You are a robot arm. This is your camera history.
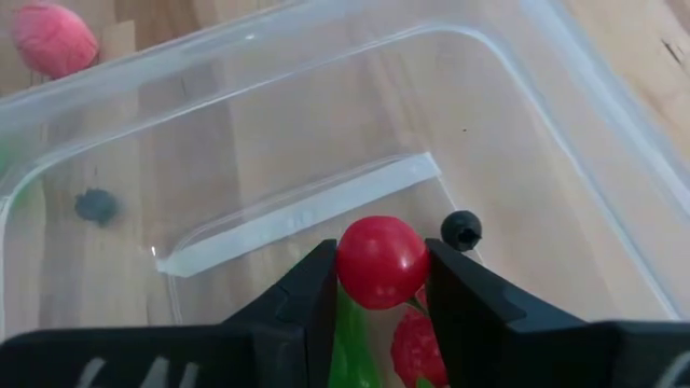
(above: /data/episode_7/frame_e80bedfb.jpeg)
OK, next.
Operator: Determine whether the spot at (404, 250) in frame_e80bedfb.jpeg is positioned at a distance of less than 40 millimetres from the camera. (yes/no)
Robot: no
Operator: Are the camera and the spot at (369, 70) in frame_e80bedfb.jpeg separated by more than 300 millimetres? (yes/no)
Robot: no
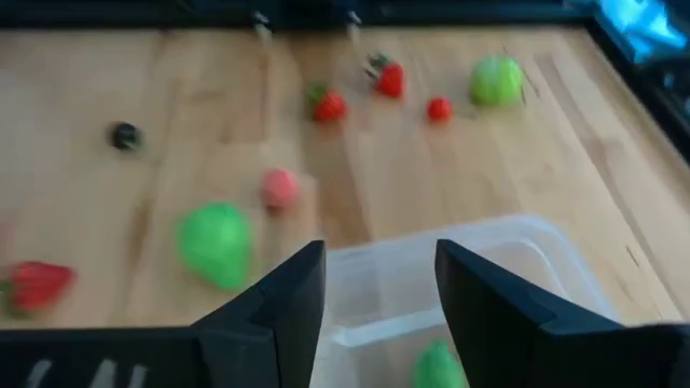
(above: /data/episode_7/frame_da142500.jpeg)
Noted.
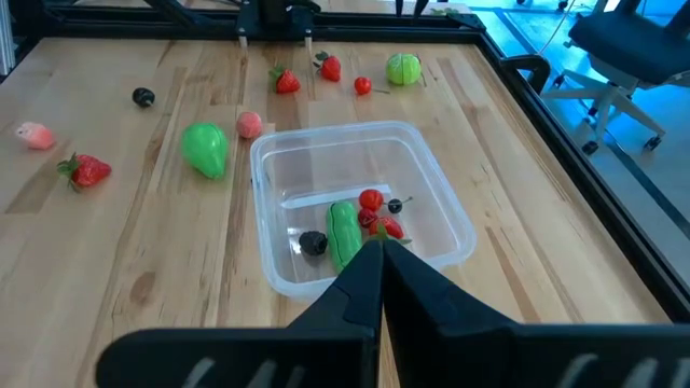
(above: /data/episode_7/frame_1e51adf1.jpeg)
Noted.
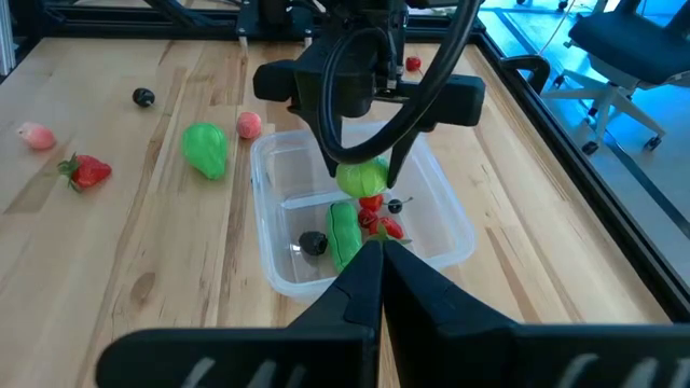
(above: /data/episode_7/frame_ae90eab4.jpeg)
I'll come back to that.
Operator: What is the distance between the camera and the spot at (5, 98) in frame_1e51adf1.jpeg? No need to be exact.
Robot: 443 millimetres
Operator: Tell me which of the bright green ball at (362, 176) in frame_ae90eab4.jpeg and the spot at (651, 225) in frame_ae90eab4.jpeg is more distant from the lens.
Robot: the spot at (651, 225) in frame_ae90eab4.jpeg
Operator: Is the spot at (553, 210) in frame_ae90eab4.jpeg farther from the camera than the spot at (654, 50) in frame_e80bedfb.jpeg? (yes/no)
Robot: yes
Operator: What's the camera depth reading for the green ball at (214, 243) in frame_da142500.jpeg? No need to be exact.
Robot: 228 millimetres
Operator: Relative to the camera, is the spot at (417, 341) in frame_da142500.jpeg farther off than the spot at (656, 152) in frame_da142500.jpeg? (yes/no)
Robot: no
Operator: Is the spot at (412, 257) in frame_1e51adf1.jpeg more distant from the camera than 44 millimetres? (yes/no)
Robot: yes
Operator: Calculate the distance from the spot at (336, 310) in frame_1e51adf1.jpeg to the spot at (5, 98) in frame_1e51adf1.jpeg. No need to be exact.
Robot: 597 millimetres
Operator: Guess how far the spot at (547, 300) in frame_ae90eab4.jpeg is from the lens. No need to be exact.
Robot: 330 millimetres
